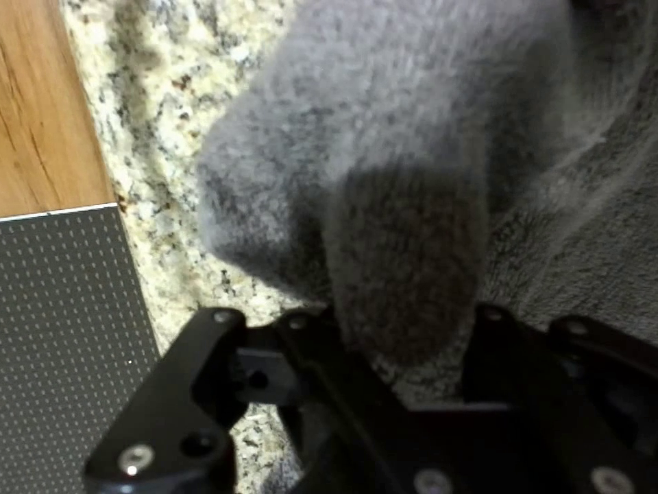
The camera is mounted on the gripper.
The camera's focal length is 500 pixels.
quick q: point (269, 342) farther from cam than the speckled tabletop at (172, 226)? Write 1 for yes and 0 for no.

0

